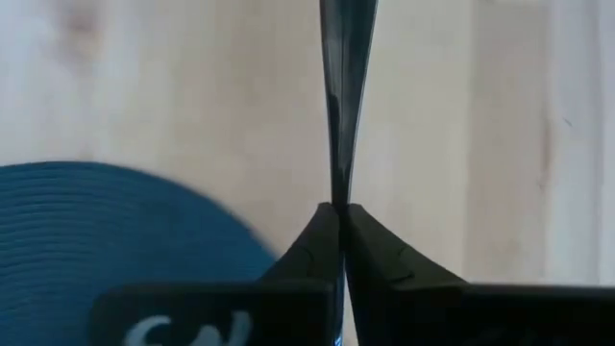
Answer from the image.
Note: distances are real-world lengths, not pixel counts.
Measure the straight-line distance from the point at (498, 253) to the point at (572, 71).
147 millimeters
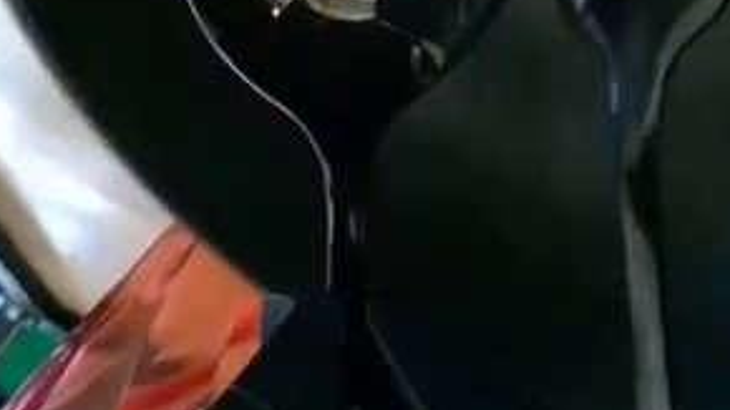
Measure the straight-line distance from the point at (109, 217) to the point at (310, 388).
375 millimeters
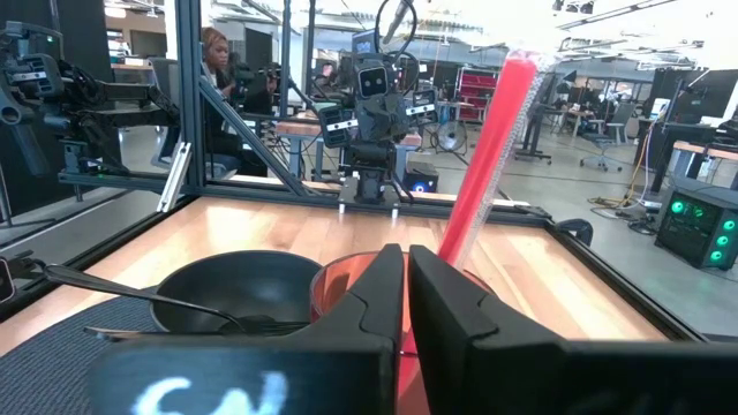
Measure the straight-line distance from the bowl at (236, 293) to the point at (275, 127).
1542 millimeters
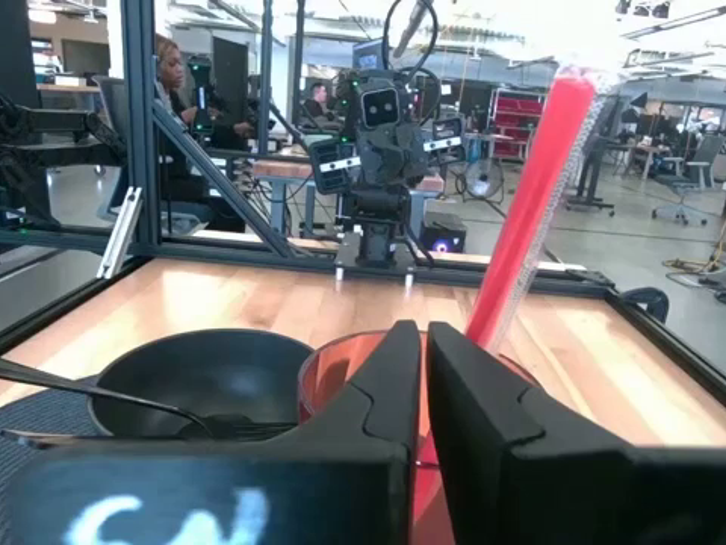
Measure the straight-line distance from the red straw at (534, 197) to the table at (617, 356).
575 millimeters
